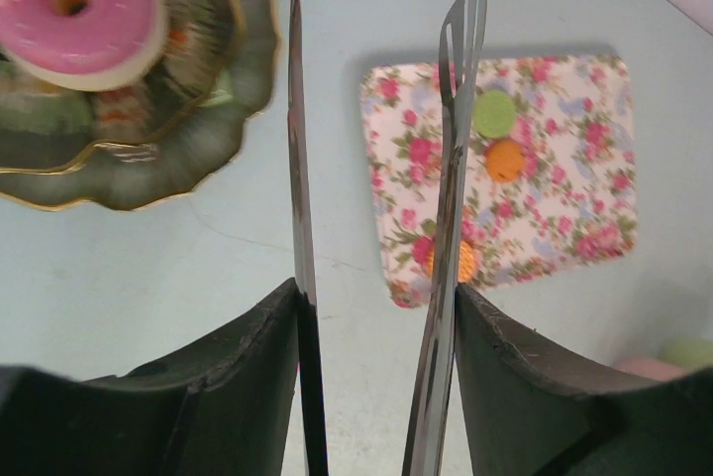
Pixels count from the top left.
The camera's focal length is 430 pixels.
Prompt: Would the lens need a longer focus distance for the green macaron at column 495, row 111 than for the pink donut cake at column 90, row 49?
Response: Yes

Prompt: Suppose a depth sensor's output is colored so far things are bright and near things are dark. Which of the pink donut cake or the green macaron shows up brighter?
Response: The green macaron

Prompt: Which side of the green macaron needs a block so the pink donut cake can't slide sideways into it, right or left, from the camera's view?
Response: Left

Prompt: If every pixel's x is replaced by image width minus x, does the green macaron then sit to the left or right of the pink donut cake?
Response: Left

